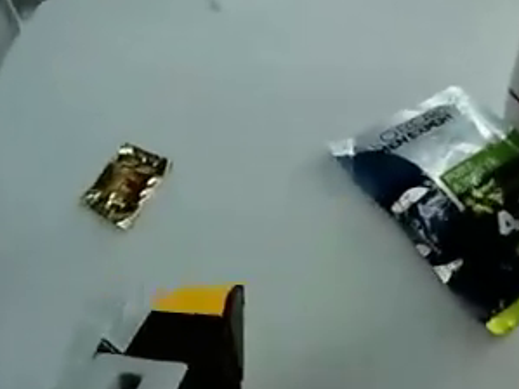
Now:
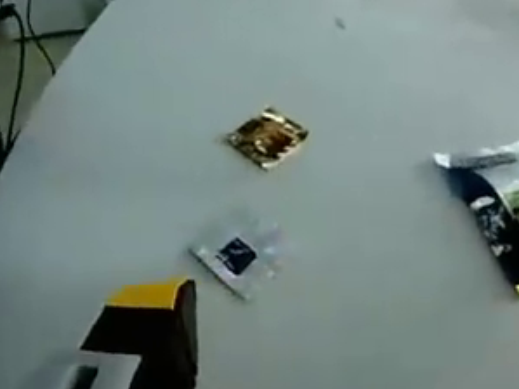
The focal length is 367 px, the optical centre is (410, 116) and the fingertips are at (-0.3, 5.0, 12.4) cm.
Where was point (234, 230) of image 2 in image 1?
[103, 325]
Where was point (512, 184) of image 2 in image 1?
[451, 155]
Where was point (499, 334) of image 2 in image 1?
out of view
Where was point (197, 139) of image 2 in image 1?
[58, 208]
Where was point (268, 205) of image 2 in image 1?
[132, 280]
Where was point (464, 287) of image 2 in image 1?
[403, 335]
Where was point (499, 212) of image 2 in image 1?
[438, 205]
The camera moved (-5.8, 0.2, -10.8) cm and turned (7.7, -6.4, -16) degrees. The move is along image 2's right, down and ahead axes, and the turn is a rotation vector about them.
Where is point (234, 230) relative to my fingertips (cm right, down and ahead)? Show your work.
Same point in image 1: (103, 325)
Lens distortion: too large to triangulate
Depth ≈ 23.8 cm
Right of the camera ≈ -12.9 cm
Down from the camera ≈ 8.3 cm
From the fingertips = (right, down, depth) - fingertips = (-12.9, 8.3, 23.8) - (-0.3, 5.0, 12.4) = (-12.6, 3.3, 11.4) cm
Between the fingers? no
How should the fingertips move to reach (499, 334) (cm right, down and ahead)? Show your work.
Same point in image 1: out of view, so can't triangulate
Depth ≈ 21.3 cm
Right of the camera ≈ 6.0 cm
Down from the camera ≈ 14.8 cm
From the fingertips = (right, down, depth) - fingertips = (6.0, 14.8, 21.3) - (-0.3, 5.0, 12.4) = (6.3, 9.8, 8.9) cm
Between the fingers? no
